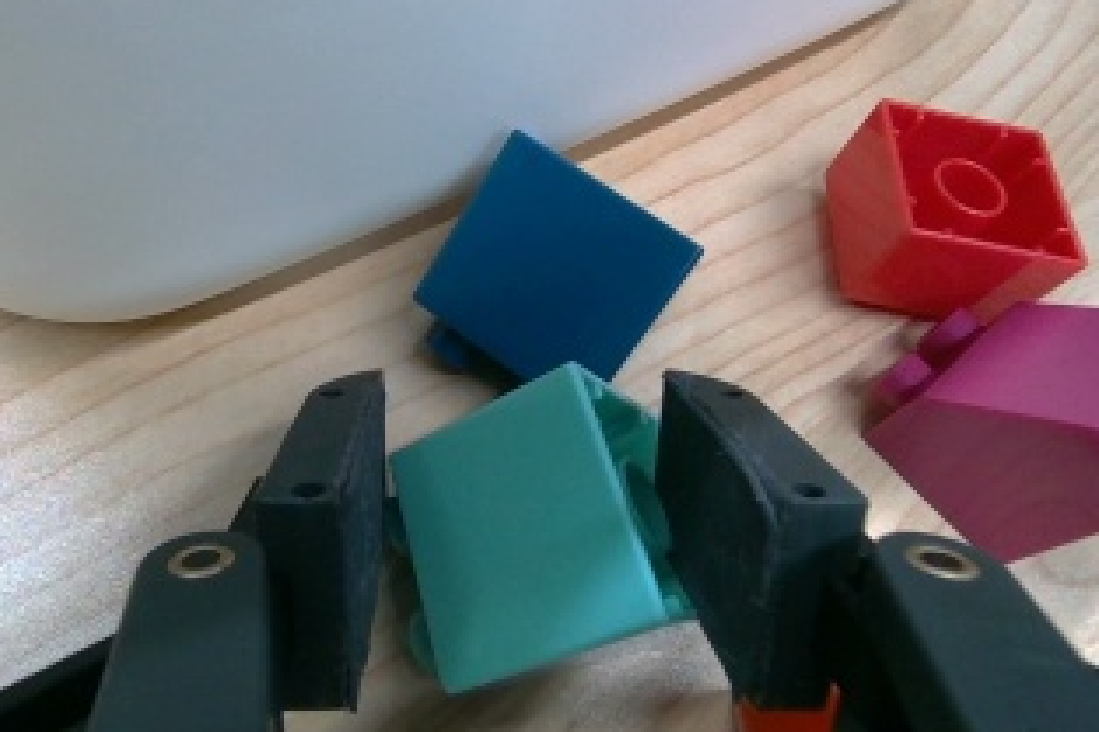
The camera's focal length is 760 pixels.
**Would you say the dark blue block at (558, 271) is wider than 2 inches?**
No

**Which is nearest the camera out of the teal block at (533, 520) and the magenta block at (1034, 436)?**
The teal block

